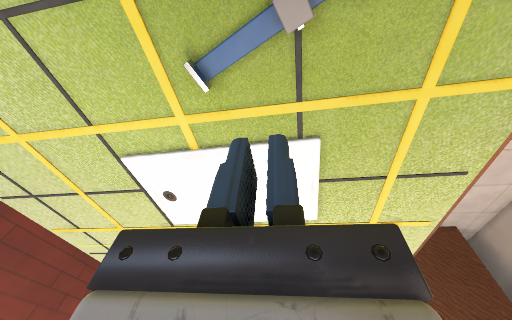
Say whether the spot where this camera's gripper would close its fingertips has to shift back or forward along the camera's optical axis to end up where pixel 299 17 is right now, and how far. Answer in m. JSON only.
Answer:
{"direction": "forward", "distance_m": 0.068}

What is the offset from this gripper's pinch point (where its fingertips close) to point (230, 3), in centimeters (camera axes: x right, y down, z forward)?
(-3.1, -16.6, 8.3)

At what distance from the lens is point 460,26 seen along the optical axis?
0.212 m

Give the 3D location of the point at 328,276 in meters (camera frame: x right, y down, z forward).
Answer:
(0.019, 0.031, 0.053)

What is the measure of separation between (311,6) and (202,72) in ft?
0.470

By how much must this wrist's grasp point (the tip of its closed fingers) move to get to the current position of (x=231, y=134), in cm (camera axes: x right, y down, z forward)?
(-4.4, -4.1, 19.7)

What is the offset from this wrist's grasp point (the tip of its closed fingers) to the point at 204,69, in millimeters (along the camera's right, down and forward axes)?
(-70, -115, 125)

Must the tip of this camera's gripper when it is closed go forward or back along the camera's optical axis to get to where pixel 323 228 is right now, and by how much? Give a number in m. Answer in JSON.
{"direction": "back", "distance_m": 0.068}

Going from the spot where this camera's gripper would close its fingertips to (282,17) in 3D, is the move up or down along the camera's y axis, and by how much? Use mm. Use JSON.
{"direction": "up", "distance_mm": 141}

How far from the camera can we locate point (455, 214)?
158.6 centimetres

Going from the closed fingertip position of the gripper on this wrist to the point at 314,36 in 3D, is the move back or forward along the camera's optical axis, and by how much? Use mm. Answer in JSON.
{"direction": "forward", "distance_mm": 98}

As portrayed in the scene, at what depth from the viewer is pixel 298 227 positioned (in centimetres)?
6.4

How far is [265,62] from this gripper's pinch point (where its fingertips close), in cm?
17.1

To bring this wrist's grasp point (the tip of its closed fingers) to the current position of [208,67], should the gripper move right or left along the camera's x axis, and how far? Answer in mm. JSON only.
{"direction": "left", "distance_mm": 64}

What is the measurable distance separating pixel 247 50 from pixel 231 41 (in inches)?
0.80

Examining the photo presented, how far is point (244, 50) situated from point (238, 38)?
1.4 cm

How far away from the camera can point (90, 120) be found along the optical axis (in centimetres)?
33.0

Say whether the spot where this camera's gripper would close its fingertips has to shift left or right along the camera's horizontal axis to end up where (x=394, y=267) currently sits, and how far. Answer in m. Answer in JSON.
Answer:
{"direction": "right", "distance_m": 0.031}

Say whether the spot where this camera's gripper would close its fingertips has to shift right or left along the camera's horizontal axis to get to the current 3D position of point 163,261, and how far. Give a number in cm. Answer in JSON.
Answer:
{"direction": "left", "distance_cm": 3.3}

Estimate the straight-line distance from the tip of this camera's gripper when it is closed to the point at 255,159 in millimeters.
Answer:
217
